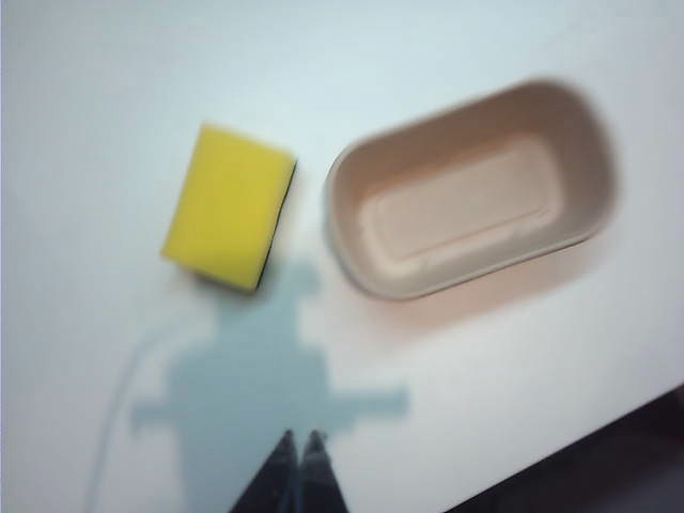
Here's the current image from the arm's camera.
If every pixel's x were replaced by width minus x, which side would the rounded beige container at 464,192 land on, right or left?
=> Left.
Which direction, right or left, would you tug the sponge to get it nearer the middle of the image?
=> Right.
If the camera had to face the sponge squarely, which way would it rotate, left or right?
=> Left.
